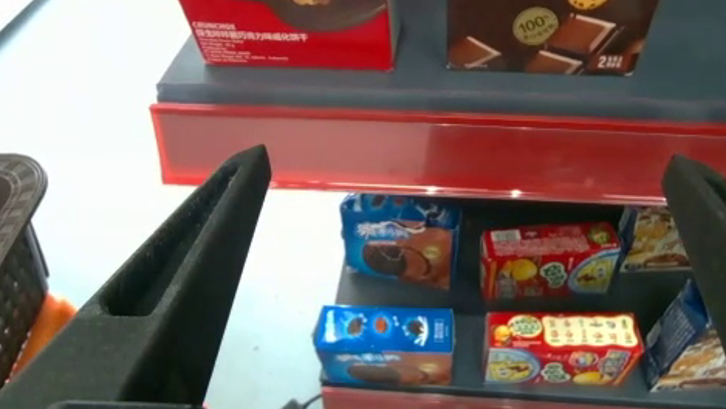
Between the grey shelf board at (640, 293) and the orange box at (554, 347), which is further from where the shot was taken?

The farther one is the grey shelf board.

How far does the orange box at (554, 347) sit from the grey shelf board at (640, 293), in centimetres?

Estimated: 17.9 centimetres.

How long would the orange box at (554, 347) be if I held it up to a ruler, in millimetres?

153 millimetres, roughly.

